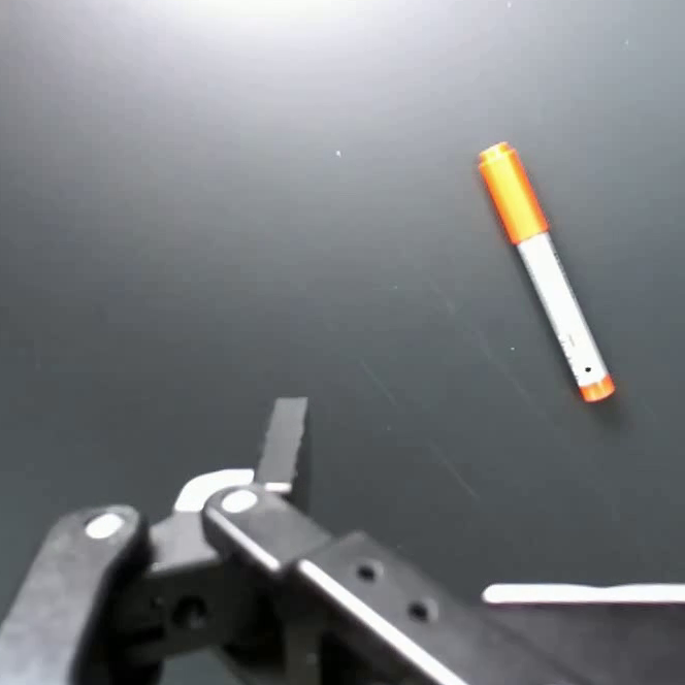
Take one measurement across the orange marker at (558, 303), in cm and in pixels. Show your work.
Physical size ~ 14.1 cm
Edges: (491, 146), (600, 400)
Apparent size = sqrt((600 - 491)**2 + (400 - 146)**2) = 276 px
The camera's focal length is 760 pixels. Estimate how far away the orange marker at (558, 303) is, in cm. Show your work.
Depth = focal length * physical size / apparent size = 760 * 14.1 / 276 = 38.8 cm
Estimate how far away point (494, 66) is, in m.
0.384
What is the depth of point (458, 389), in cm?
41.7
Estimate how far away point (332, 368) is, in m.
0.425
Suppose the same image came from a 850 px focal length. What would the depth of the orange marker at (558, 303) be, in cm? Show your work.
Depth = focal length * physical size / apparent size = 850 * 14.1 / 276 = 43.4 cm
